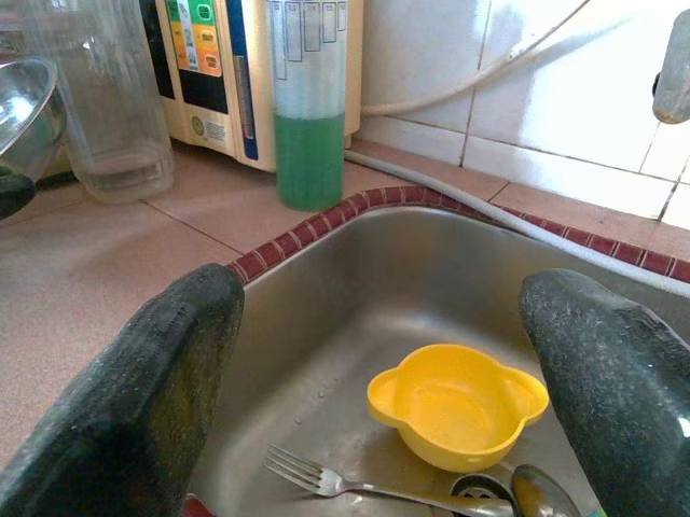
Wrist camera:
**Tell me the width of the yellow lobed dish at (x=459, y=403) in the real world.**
Around 107 millimetres

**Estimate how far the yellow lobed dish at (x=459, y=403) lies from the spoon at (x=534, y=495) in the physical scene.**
Around 85 millimetres

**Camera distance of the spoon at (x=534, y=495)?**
Around 327 millimetres

